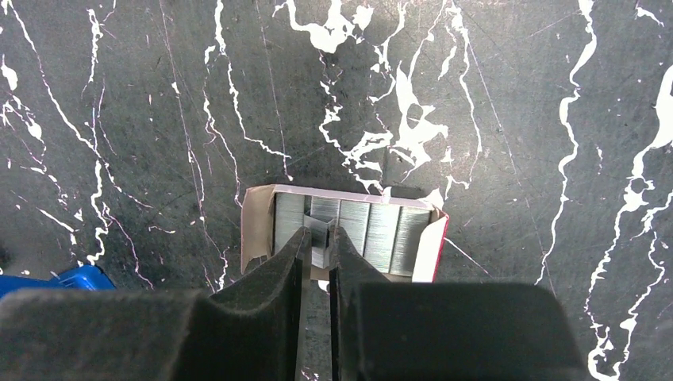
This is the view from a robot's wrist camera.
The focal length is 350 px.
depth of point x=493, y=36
The camera is 12.5 cm from point x=493, y=36.
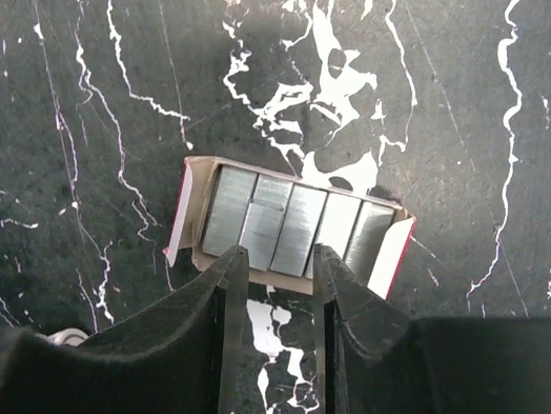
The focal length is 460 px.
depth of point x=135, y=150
The camera is 16.2 cm from point x=135, y=150.
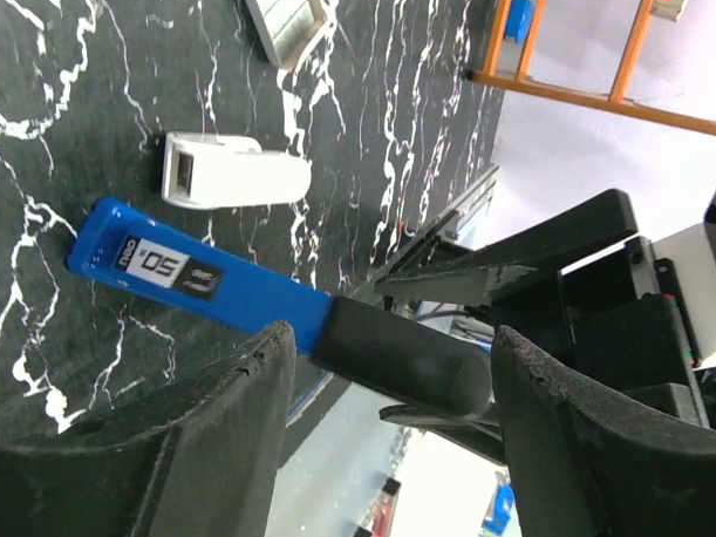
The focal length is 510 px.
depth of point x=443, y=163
The camera is 57.8 cm from point x=443, y=163.
